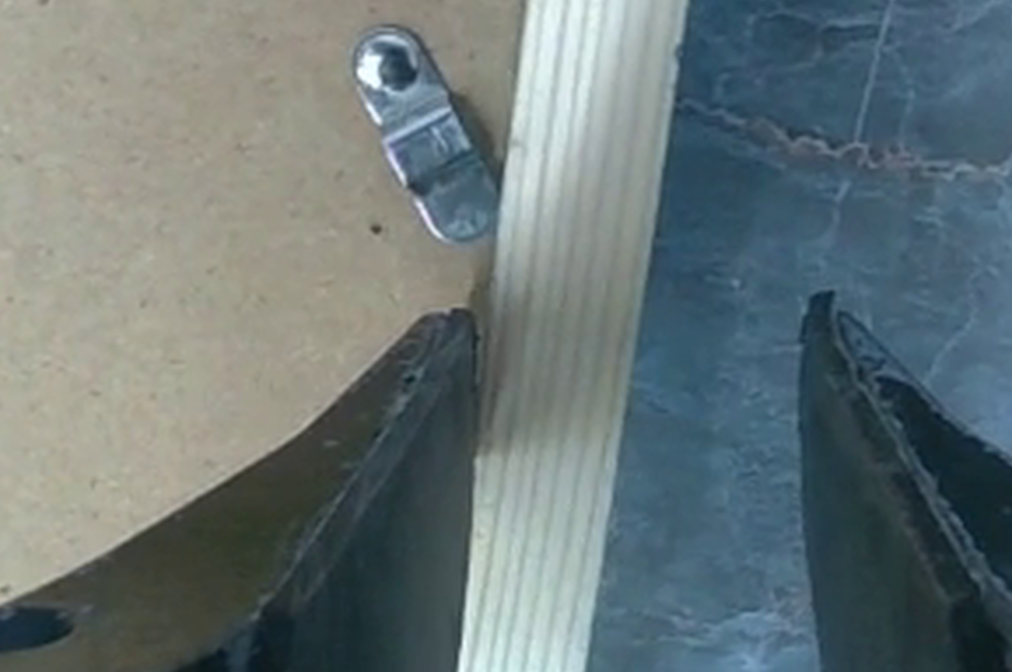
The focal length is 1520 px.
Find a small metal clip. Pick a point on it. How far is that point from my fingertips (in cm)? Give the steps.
Where the fingertips would meet: pixel (637, 344), depth ≈ 15.0 cm
Small metal clip: pixel (428, 148), depth ≈ 15.2 cm
Forward = object depth - fingertip depth = 15.2 - 15.0 = 0.2 cm
Right of the fingertips ≈ -2.1 cm
Down from the fingertips ≈ -1.9 cm
Total distance = √(forward² + right² + down²) = √(0.2² + (-2.1)² + (-1.9)²) = 2.8 cm
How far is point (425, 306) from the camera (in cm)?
15.7
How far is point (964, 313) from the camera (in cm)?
16.8
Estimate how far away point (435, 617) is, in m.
0.113
